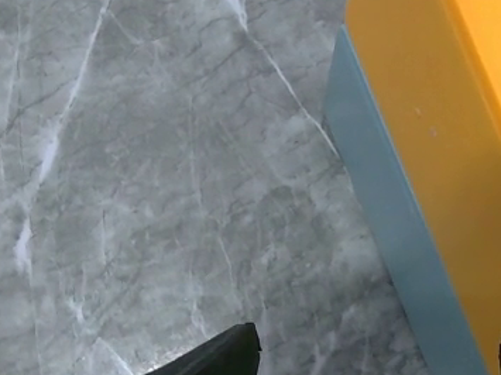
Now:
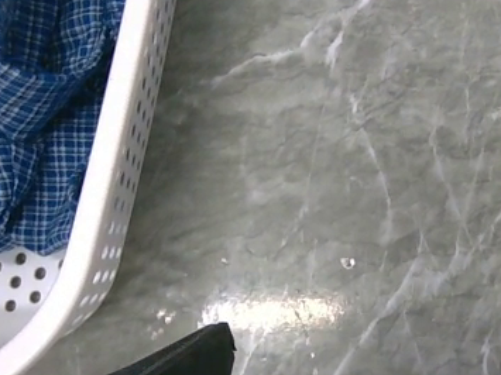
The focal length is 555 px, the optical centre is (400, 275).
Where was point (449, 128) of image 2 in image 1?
[213, 296]
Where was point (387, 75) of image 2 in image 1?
[109, 257]
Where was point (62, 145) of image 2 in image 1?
out of view
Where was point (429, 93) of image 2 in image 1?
[173, 261]
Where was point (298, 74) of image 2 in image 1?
out of view
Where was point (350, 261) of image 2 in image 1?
out of view
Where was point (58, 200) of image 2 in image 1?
out of view
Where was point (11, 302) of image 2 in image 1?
out of view
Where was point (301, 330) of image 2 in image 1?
out of view
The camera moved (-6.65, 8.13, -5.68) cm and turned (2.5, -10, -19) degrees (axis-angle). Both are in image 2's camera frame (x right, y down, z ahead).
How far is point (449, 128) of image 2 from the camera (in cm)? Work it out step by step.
Match in image 1: (213, 296)
Lens distortion: small
Corrected for the turn = (213, 296) rotated by (-2.5, 10, 19) degrees = (313, 275)
Disparity in y = 275 - 128 = 147 px
Pixels from centre = 275 - 275 = 0 px
Depth = (focal length * move down - pixels from centre * move ahead) / disparity = (555 * 8.13 - 0 * (-5.68)) / 147 = (4512.15 - 0) / 147 = 4512.15 / 147 = 30.7 cm
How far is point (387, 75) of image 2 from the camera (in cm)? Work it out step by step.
Match in image 1: (109, 257)
Lens distortion: small
Corrected for the turn = (109, 257) rotated by (-2.5, 10, 19) degrees = (238, 209)
Disparity in x = 238 - 387 = -149 px
Pixels from centre = 238 - 400 = -162 px
Depth = (focal length * move right - pixels from centre * move ahead) / disparity = (555 * (-6.65) - (-162) * (-5.68)) / (-149) = (-3690.75 - 920.16) / (-149) = -4610.91 / (-149) = 30.9 cm
